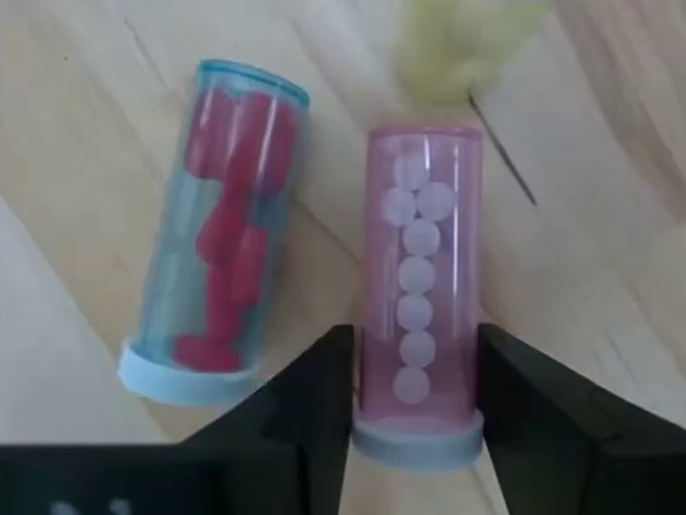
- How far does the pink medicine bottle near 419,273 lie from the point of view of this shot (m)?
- roughly 0.087 m
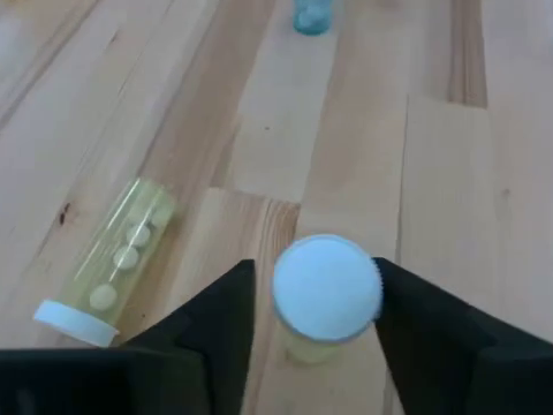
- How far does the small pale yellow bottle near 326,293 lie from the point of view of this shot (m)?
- roughly 0.085 m
